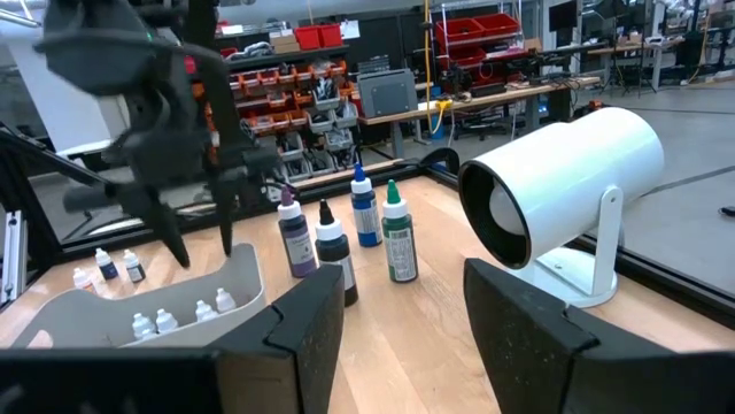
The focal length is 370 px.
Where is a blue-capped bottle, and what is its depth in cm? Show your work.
Location: (363, 194)
Edges: (358, 163), (371, 246)
Size in pixels = √((371 − 358)² + (246 − 163)²) = 84 px
Actual size ≈ 12.0 cm
Depth = focal length × actual size ÷ size in pixels = 370 × 12.0 ÷ 84 = 52.9 cm
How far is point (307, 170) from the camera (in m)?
2.488
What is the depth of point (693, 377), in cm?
4.0
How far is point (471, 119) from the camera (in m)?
3.737
